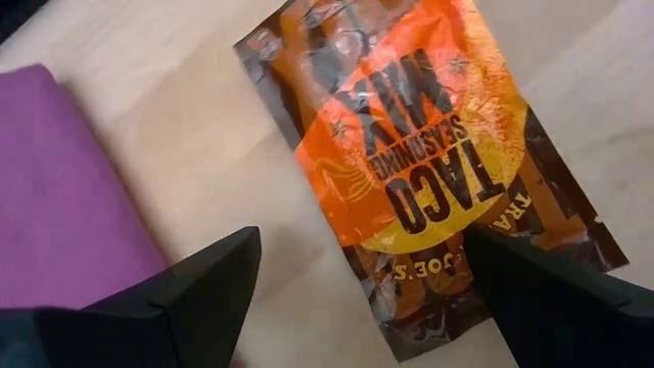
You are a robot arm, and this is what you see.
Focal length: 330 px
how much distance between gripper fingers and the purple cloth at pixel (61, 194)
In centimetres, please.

10.0cm

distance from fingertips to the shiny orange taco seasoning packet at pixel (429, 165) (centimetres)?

3.4cm

